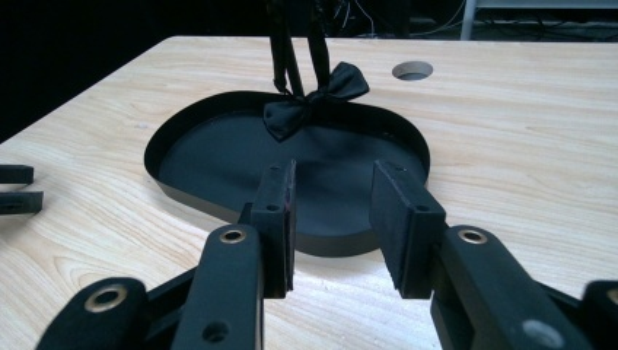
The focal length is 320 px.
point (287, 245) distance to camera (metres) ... 0.08
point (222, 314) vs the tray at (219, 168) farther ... tray at (219, 168)
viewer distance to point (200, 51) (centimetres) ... 59
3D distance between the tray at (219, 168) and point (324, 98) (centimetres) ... 13
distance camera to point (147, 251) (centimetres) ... 28
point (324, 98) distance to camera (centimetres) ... 29
